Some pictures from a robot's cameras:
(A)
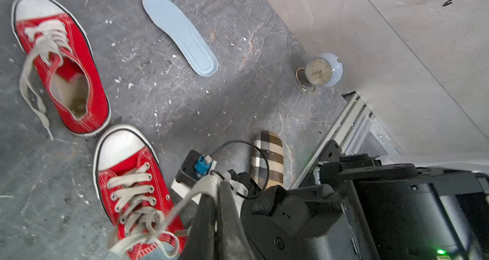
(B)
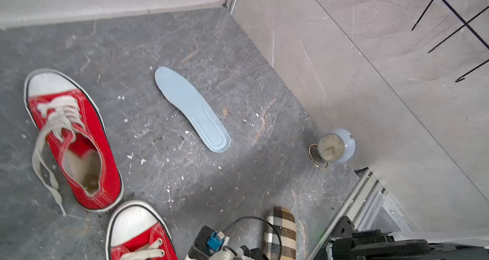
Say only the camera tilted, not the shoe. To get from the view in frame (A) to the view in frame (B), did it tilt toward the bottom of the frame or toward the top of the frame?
Toward the top of the frame.

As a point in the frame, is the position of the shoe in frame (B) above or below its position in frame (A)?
Below.

